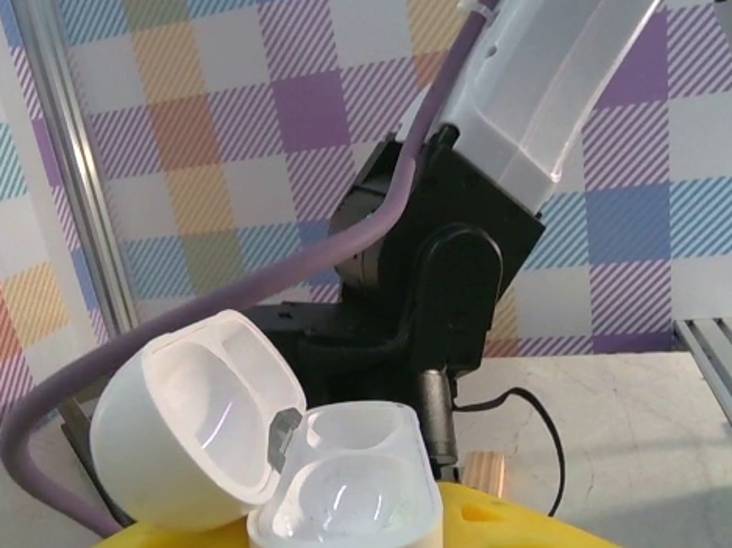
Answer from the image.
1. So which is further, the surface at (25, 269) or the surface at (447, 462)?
The surface at (25, 269) is further.
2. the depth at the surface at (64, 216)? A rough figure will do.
I'd estimate 82 centimetres.
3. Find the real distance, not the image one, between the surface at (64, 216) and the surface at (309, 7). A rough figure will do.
~43 centimetres
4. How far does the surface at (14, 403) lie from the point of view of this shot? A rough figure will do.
Around 71 centimetres.
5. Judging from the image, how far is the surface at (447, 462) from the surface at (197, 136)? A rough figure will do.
Around 65 centimetres, point to point.
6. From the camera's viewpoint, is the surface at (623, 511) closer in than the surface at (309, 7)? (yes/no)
Yes
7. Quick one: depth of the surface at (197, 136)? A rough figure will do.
Estimated at 79 centimetres.
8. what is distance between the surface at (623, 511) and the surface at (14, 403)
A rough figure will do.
approx 66 centimetres
